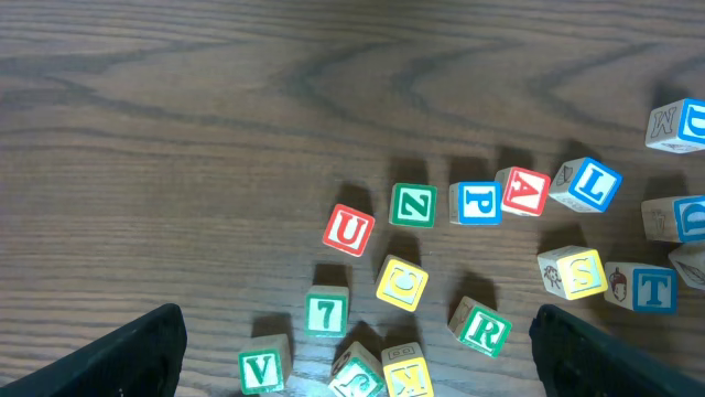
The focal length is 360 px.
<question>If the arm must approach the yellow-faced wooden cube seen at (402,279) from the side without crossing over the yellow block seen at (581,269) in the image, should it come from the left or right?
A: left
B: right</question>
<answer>A: left</answer>
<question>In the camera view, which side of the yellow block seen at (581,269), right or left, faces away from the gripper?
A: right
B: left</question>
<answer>A: right</answer>
